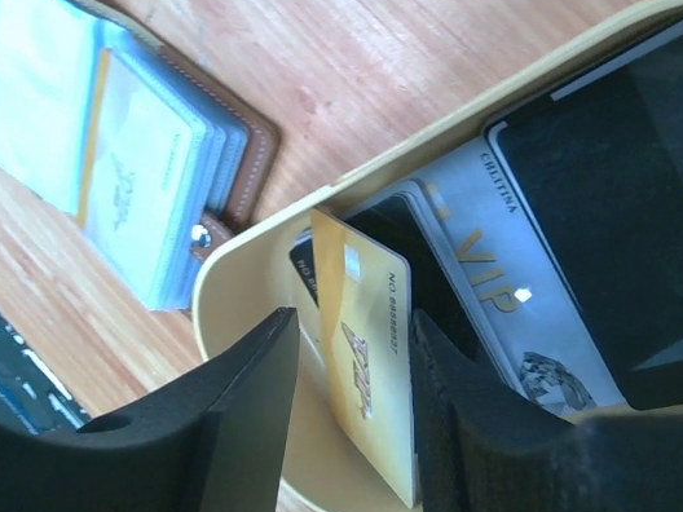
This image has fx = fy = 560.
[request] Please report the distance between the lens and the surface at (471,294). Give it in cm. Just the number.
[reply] 16.4
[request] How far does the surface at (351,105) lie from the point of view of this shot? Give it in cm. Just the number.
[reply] 17.4
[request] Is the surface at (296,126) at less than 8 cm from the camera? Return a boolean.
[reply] false
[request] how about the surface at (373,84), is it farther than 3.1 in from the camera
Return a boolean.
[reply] true
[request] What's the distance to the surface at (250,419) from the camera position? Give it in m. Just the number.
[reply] 0.096
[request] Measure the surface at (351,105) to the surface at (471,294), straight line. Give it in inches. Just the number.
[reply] 2.7
